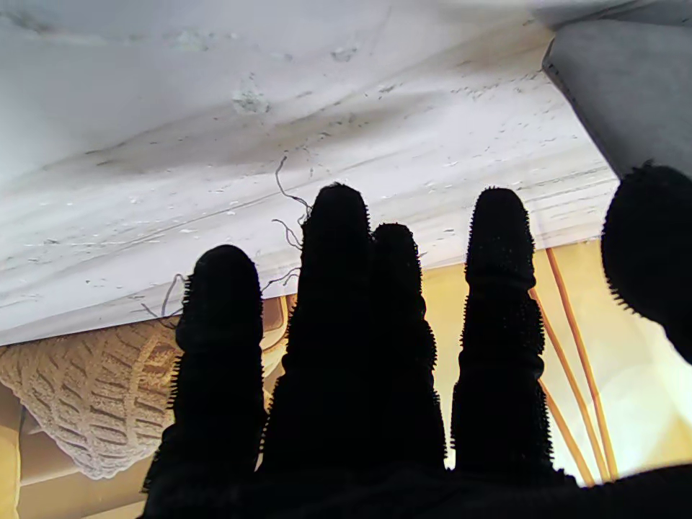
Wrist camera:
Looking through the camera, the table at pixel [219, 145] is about 14 cm away.
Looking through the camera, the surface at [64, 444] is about 43 cm away.
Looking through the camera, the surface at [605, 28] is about 11 cm away.
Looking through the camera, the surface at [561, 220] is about 41 cm away.
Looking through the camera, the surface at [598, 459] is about 48 cm away.
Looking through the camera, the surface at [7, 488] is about 41 cm away.
